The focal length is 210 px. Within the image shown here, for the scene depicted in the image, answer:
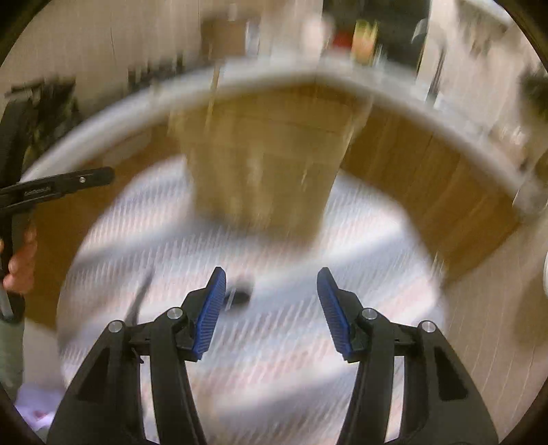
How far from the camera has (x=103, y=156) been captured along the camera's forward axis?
0.348 metres

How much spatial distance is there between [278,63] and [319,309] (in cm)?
71.7

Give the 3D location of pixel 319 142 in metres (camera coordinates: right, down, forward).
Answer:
(0.036, -0.063, 0.154)

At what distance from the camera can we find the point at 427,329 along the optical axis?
0.062 meters

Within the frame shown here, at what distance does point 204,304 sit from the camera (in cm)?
8.1

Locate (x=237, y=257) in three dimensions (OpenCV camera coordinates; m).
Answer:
(-0.044, 0.043, 0.258)

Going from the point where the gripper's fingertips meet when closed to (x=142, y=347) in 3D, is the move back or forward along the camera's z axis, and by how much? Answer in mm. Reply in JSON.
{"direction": "back", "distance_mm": 71}

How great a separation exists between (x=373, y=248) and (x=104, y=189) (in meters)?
0.586

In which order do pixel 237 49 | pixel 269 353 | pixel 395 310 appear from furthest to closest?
pixel 237 49, pixel 395 310, pixel 269 353

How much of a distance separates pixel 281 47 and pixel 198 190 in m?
1.247

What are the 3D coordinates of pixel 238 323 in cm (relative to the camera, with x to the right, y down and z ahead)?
(-3.8, 11.1, 21.0)

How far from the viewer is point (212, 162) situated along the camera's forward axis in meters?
0.210

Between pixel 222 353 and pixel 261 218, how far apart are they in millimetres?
167

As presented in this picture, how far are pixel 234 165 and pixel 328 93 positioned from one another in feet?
2.445

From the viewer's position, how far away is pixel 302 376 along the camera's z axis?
176mm

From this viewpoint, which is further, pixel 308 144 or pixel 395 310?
pixel 395 310

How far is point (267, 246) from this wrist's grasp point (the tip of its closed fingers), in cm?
13.7

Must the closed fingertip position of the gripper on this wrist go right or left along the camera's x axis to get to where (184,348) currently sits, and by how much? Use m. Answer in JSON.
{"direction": "left", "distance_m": 0.032}

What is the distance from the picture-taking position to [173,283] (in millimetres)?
236

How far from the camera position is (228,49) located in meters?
0.606

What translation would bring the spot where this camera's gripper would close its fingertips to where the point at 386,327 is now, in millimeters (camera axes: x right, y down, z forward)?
(45, 6, -61)

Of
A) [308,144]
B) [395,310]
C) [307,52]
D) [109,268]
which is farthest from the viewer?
[307,52]

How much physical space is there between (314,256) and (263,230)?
75 millimetres

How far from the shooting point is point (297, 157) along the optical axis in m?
0.171

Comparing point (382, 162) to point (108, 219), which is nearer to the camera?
point (108, 219)

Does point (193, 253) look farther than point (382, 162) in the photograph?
No

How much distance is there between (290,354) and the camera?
0.190 metres
